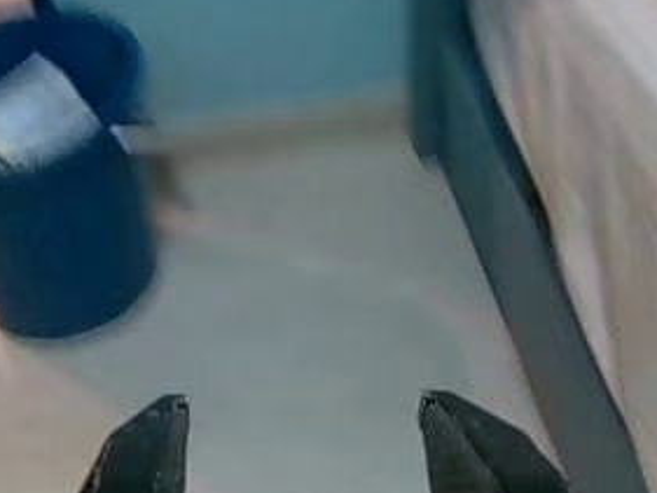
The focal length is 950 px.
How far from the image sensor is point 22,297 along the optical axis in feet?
3.200

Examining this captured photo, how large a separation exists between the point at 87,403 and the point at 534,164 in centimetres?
50.6

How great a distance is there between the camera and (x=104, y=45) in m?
1.012

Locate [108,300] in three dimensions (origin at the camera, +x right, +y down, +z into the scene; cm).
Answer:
(-24.2, 5.9, 102.4)

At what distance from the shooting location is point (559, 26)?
0.723m

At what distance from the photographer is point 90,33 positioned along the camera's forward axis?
1020 millimetres

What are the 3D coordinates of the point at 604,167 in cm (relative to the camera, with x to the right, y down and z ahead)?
(18.1, -5.1, 66.2)

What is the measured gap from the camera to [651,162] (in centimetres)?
61.1

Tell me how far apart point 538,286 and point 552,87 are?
0.192m

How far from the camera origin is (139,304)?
3.492ft

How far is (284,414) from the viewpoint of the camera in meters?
0.947

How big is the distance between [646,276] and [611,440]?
17.4 cm

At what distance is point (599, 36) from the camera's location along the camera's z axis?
679 mm

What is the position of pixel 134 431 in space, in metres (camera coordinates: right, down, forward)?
(-0.020, 0.019, 0.093)

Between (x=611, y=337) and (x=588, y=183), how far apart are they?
0.108 m

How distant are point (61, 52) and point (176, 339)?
13.62 inches

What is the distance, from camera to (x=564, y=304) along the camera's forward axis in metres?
0.777
